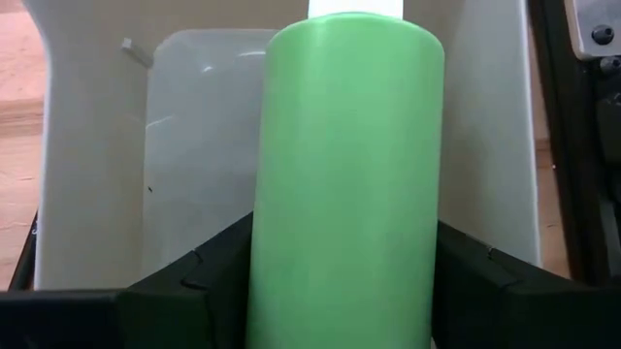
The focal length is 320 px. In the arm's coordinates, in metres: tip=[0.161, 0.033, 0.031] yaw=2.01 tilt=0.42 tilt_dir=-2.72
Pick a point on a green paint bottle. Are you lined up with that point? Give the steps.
Green paint bottle: pixel (345, 174)
Spot straight below the gripper: (341, 229)
Offset right in the picture ≈ -0.003 m
Offset up in the picture ≈ 0.016 m
Picture right, in the arm's axes = (cos(yaw), sin(yaw)) = (cos(2.01), sin(2.01)) = (-0.425, 0.905)
Picture up, in the arm's axes = (-sin(yaw), cos(yaw)) = (-0.905, -0.425)
Move = offset right * picture right + offset up * picture up = -0.003 * (-0.425, 0.905) + 0.016 * (-0.905, -0.425) = (-0.013, -0.010) m
Target = tip + move = (0.161, 0.033) + (-0.013, -0.010) = (0.148, 0.023) m
Length of the move = sqrt((-0.013)^2 + (-0.010)^2) = 0.016 m
Lined up (within 0.02 m)? 0.016 < 0.02, so yes
